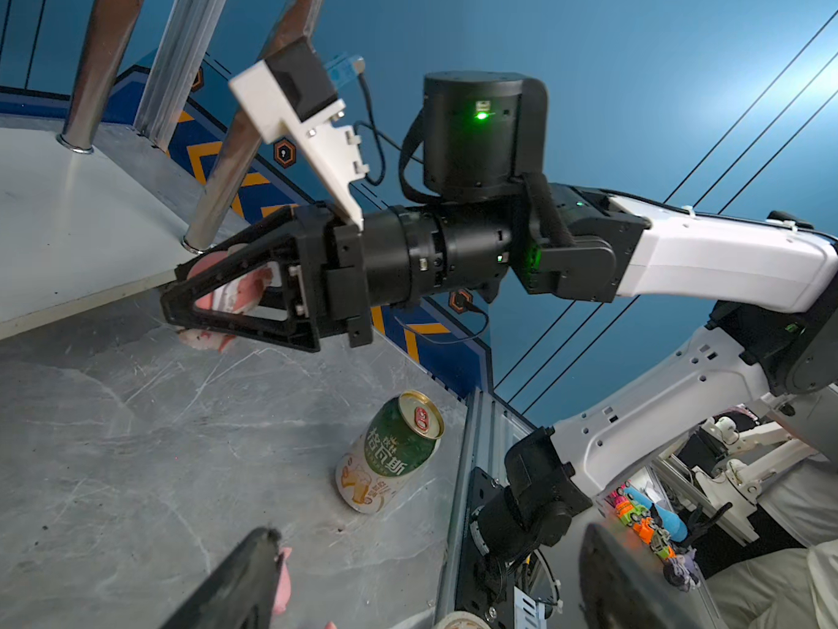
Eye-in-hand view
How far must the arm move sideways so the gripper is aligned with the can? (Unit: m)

Left 0.028 m

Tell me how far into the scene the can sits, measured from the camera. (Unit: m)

0.375 m

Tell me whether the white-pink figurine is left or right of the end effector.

Left

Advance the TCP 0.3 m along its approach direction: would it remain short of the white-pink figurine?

No

